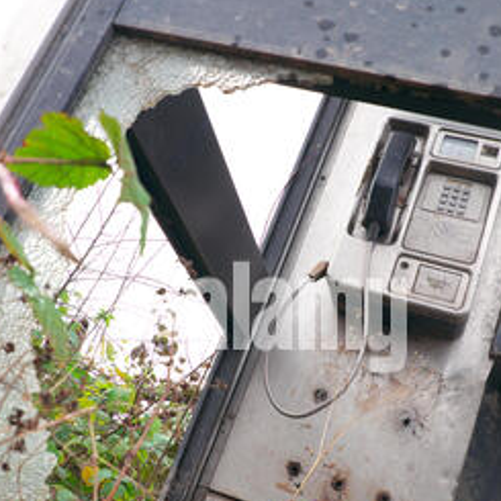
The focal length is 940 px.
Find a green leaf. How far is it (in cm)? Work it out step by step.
Location: (127, 172)
Edge pixels: (103, 111), (142, 252)
Apparent size = sqrt((142 - 103)^2 + (252 - 111)^2) = 146 px
Real size: about 8.0 cm
Depth = focal length * real size / apparent size = 940 * 8.0 / 146 = 51.5 cm
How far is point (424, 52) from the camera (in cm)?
59.3
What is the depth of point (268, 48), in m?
0.605
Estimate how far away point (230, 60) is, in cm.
62.0
